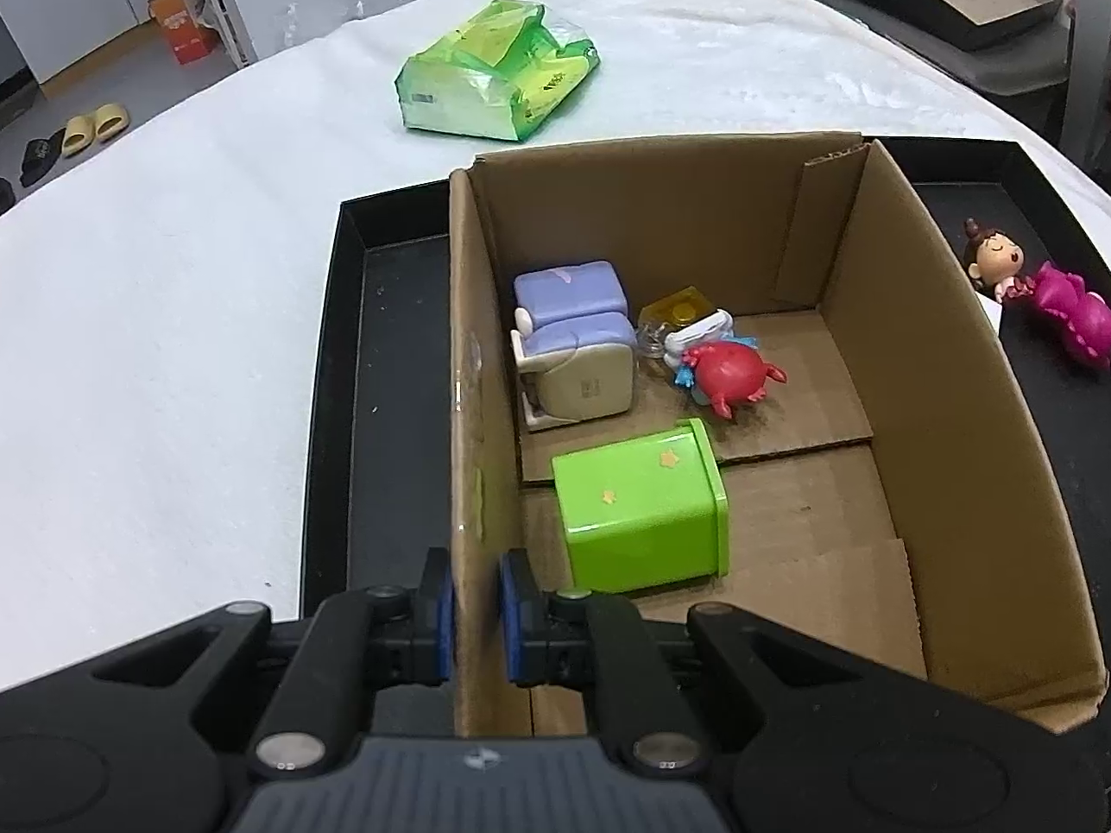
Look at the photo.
Q1. Of the green plastic packet seen at [494, 78] and the green block seen at [642, 506], which is smaller once you account for perspective?
A1. the green block

Q2. Horizontally in the photo, is the path from the green block seen at [642, 506] to the cardboard box seen at [192, 42] to the right or to the left?
A2. left

Q3. Does moving the cardboard box seen at [192, 42] to where the green block seen at [642, 506] is mean moving it farther from the camera or closer to the camera?
A3. closer

Q4. Getting the cardboard box seen at [192, 42] to the green plastic packet seen at [494, 78] means moving it which way on screen, right or left?
A4. right

Q5. To get to the cardboard box seen at [192, 42], which way along the depth axis does the green plastic packet seen at [494, 78] move, closer to the camera or farther from it?
A5. farther

Q6. Taking the green block seen at [642, 506] as the starting point, is the cardboard box seen at [192, 42] up or down in the frame?
A6. up

Q7. Image-space vertical direction of the green block seen at [642, 506] relative to the green plastic packet seen at [494, 78]: up or down?
A7. down

